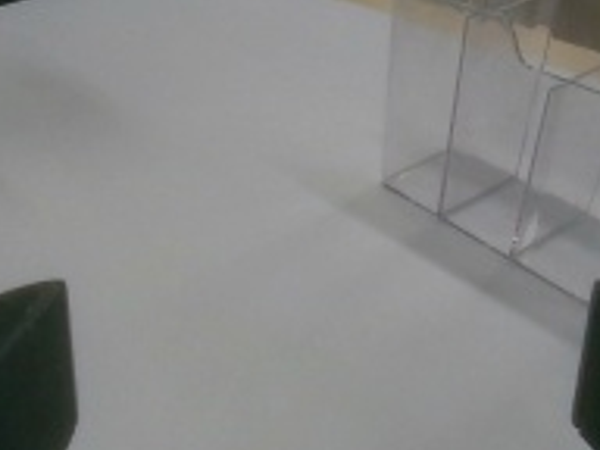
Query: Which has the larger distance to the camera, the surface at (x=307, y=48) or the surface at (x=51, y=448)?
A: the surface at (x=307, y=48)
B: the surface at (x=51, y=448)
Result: A
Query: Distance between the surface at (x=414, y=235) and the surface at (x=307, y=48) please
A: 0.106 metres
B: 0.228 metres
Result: B
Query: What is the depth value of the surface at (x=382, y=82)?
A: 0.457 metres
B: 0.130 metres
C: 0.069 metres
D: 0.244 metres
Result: A
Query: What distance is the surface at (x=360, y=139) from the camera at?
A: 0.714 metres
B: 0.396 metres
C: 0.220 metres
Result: B
